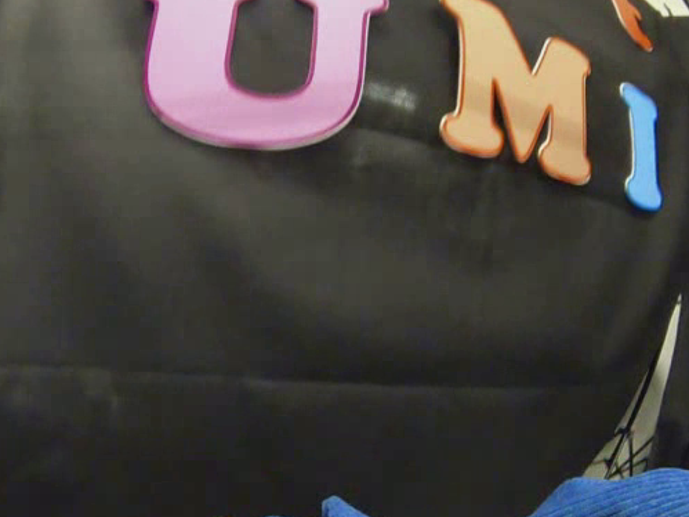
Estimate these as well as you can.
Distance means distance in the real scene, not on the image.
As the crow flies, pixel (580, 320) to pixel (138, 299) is 64 centimetres.
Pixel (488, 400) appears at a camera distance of 59 centimetres.
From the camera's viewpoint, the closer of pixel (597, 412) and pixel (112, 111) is pixel (112, 111).
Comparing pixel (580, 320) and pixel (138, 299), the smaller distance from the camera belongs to pixel (138, 299).
